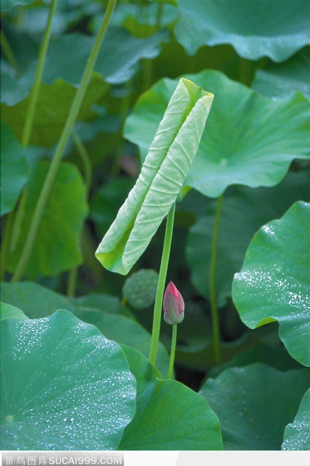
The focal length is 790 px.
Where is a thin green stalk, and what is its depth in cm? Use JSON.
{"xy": [213, 287], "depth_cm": 176.4}
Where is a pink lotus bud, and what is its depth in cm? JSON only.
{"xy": [173, 305], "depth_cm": 131.0}
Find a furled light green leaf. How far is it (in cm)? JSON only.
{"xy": [157, 179], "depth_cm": 116.6}
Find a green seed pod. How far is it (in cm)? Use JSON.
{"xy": [141, 288], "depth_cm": 173.1}
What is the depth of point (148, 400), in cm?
132.6
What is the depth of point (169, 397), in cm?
131.2
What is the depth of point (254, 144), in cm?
168.6
